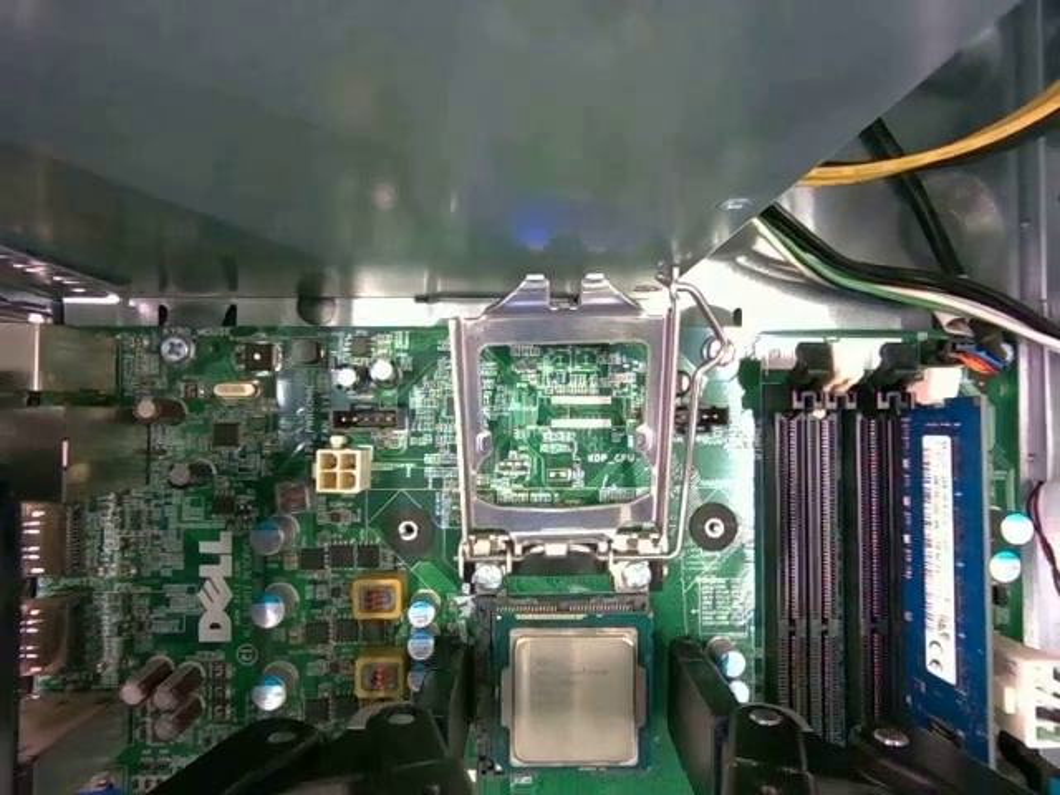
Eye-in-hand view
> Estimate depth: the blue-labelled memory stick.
roughly 142 mm
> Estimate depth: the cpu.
roughly 152 mm
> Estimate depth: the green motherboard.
roughly 157 mm
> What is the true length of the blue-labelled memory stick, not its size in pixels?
roughly 71 mm
